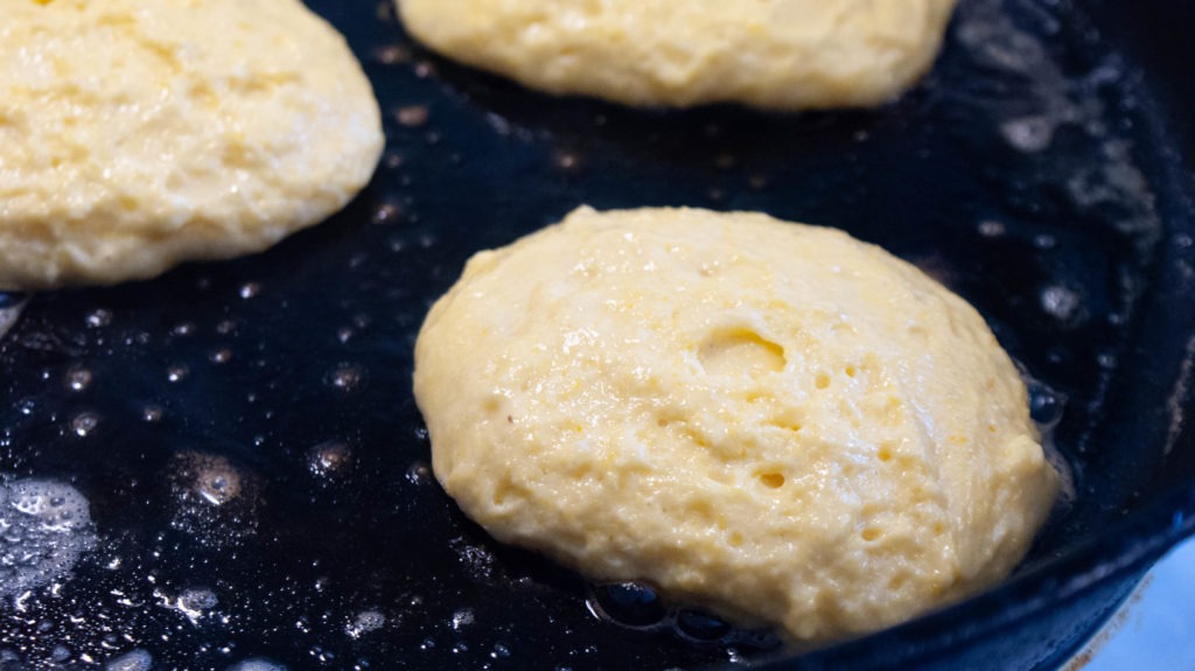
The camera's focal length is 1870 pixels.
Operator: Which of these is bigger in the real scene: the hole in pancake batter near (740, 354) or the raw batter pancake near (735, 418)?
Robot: the raw batter pancake
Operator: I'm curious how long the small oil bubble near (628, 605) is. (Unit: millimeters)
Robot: 10 mm
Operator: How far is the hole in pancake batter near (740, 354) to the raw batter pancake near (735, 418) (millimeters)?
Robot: 13 mm
